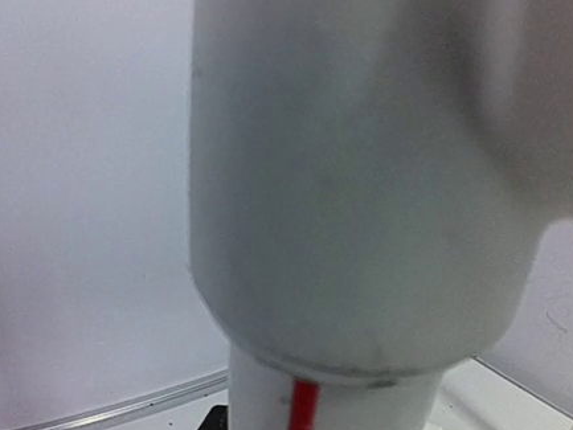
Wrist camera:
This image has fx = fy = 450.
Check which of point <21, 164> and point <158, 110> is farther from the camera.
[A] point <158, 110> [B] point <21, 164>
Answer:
[A] point <158, 110>
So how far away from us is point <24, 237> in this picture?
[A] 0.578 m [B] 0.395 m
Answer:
[B] 0.395 m
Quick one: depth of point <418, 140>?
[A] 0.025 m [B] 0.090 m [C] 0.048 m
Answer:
[C] 0.048 m
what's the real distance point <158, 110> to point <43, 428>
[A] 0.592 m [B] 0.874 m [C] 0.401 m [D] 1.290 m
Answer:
[C] 0.401 m
